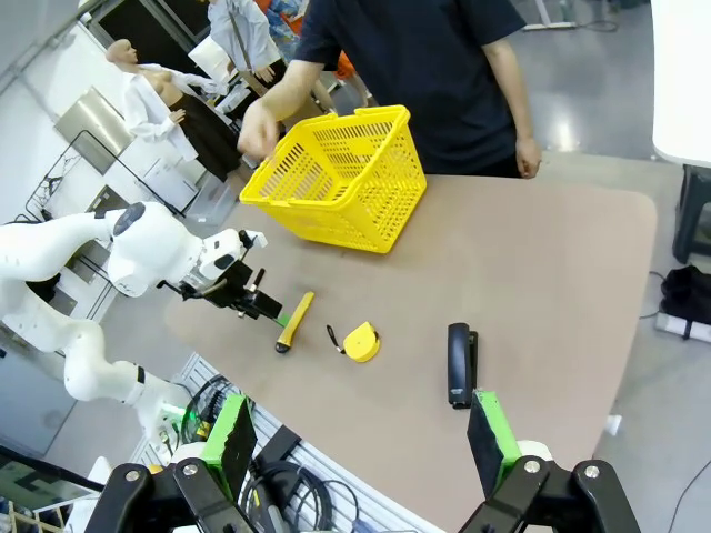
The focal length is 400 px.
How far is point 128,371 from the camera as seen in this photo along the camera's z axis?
3.038ft

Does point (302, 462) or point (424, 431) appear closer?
point (424, 431)

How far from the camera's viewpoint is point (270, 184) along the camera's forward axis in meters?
0.898

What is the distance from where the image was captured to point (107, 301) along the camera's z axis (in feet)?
13.362

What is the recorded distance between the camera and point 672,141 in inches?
22.28

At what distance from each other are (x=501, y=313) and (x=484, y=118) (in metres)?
0.557

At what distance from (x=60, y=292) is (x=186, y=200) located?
1830 millimetres

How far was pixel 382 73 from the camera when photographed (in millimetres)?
883

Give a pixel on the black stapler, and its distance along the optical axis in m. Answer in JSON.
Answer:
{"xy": [460, 362], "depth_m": 0.526}

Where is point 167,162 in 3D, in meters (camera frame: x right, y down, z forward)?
(-2.050, -1.218, 3.936)

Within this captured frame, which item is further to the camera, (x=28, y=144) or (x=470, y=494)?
(x=28, y=144)

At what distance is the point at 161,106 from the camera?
2068 mm

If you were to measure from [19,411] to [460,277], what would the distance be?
14.997ft

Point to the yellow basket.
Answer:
(344,177)

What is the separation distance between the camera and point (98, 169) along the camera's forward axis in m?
3.625

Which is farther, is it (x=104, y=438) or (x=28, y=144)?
(x=28, y=144)

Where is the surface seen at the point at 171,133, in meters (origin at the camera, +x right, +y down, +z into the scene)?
(-1.110, -0.849, 2.152)

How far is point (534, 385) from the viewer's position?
49.4cm

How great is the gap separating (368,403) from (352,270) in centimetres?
29.0
